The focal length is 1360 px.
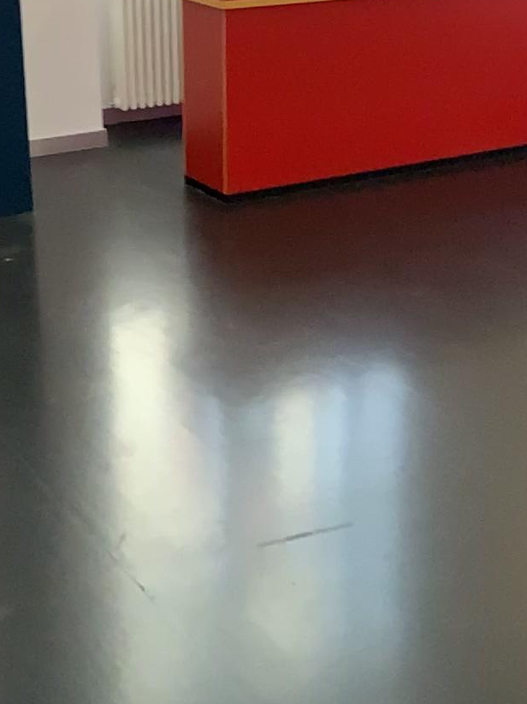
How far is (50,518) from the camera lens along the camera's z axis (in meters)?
3.10

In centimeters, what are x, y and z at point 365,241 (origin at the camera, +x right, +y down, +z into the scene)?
(36, -39, 486)

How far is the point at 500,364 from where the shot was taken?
3.88 meters

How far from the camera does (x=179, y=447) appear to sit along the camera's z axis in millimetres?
3420

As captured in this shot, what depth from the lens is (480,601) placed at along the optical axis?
9.17 ft

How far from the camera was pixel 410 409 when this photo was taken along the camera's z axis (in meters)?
3.62

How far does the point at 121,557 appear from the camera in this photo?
2957 millimetres

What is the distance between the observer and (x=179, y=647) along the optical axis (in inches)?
105

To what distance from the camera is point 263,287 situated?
4.45 meters

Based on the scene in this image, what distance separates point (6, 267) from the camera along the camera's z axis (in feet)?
15.0
